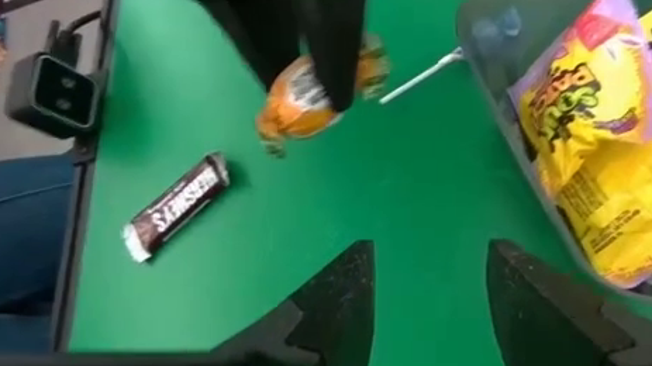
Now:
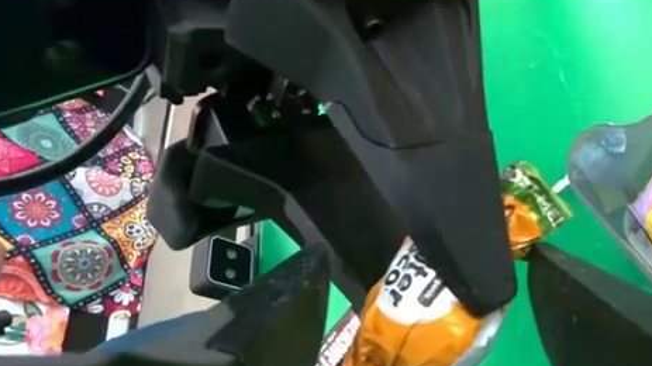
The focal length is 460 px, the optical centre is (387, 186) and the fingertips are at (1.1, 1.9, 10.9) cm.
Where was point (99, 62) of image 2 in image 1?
out of view
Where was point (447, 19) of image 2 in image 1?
out of view
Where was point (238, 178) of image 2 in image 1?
out of view
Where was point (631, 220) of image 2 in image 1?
[507, 101]
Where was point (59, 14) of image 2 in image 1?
out of view
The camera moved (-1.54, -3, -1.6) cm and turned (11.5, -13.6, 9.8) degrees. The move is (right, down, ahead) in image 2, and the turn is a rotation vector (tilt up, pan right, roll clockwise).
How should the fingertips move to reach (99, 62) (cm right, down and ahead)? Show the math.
Match in image 1: out of view, so can't triangulate
Estimated depth: about 11.8 cm
Right of the camera = (x - centre x) * depth / focal length = (99 - 387) * 11.8 / 460 = -7.4 cm
Down from the camera = (y - centre y) * depth / focal length = (62 - 186) * 11.8 / 460 = -3.2 cm
From the fingertips = (right, down, depth) - fingertips = (-7.4, -3.2, 11.8) - (1.1, 1.9, 10.9) = (-8.5, -5.1, 0.9) cm
Is that point where the fingertips would close? no
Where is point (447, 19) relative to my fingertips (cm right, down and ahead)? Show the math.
Match in image 1: out of view, so can't triangulate
Estimated depth: about 10.2 cm
Right of the camera = (x - centre x) * depth / focal length = (447 - 387) * 10.2 / 460 = 1.3 cm
Down from the camera = (y - centre y) * depth / focal length = (19 - 186) * 10.2 / 460 = -3.7 cm
From the fingertips = (right, down, depth) - fingertips = (1.3, -3.7, 10.2) - (1.1, 1.9, 10.9) = (0.2, -5.6, -0.7) cm
Is that point where the fingertips would close? no
